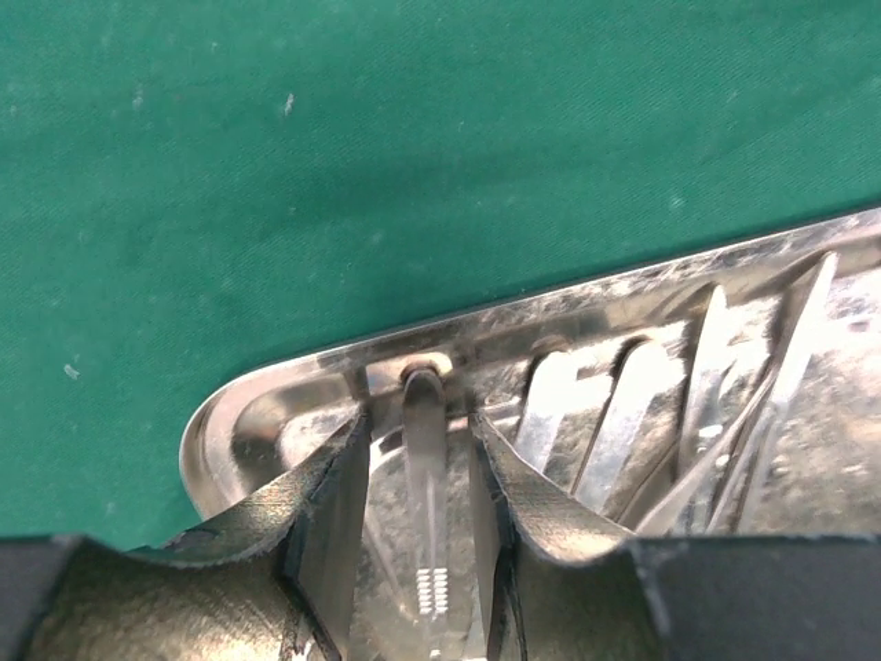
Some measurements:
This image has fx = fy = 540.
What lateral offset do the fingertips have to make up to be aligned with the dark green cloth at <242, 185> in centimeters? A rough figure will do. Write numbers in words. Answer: Four centimetres left
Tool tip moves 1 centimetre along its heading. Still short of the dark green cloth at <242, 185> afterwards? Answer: Yes
